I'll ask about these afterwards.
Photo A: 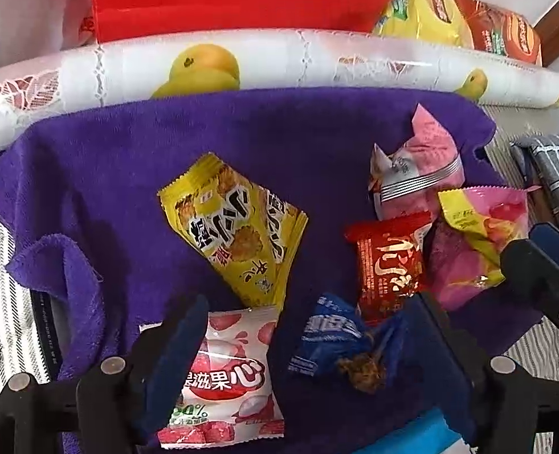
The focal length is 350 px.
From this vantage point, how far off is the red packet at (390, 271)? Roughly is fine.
196 millimetres
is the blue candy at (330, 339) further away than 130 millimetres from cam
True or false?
true
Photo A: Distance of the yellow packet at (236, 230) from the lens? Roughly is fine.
157 millimetres
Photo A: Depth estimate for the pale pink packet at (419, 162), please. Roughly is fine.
209 millimetres
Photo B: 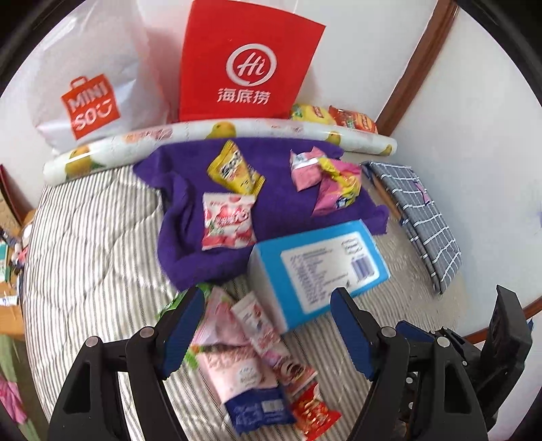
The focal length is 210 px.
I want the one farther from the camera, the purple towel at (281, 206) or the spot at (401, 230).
the spot at (401, 230)
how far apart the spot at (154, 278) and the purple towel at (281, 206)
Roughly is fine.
201 millimetres
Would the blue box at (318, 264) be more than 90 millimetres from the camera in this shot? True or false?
true
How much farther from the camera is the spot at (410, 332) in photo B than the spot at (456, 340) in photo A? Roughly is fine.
94 millimetres
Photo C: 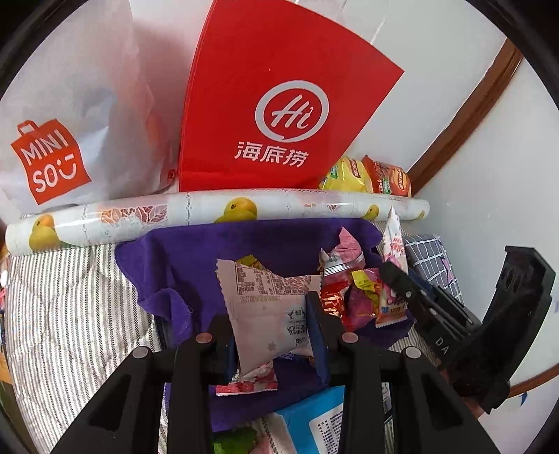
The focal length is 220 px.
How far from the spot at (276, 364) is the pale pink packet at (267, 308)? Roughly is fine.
153 millimetres
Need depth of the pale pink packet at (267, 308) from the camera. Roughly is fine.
97 millimetres
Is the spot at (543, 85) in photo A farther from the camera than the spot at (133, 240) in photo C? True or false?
true
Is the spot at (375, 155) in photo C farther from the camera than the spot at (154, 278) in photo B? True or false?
true
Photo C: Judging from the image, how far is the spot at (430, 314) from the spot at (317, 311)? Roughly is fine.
94 millimetres
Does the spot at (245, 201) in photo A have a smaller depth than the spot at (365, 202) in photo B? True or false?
true
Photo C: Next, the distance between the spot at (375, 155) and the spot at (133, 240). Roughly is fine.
569 millimetres
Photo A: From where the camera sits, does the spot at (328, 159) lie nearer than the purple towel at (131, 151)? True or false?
false
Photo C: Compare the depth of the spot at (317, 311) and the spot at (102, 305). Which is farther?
the spot at (102, 305)
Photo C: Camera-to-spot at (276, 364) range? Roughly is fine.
210 millimetres
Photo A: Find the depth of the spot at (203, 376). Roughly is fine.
157 millimetres
